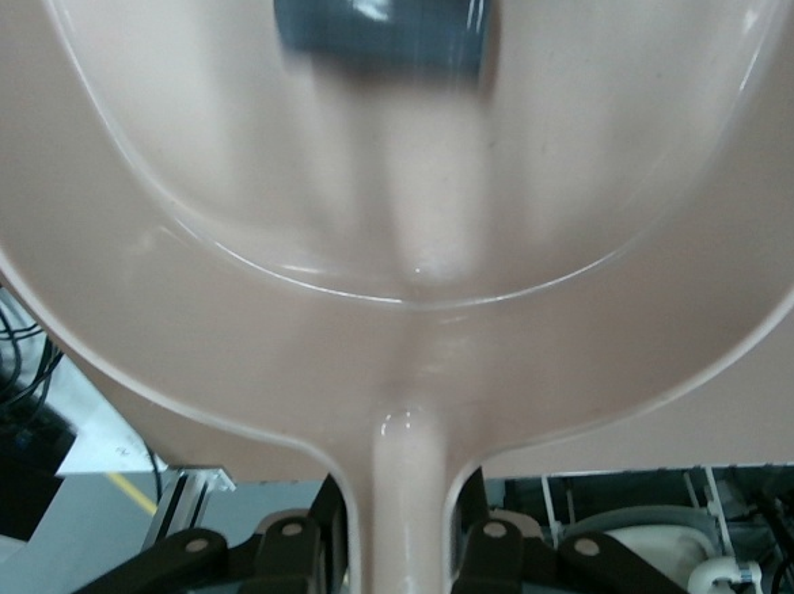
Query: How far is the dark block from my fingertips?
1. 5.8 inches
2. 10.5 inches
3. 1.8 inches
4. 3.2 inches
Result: 1
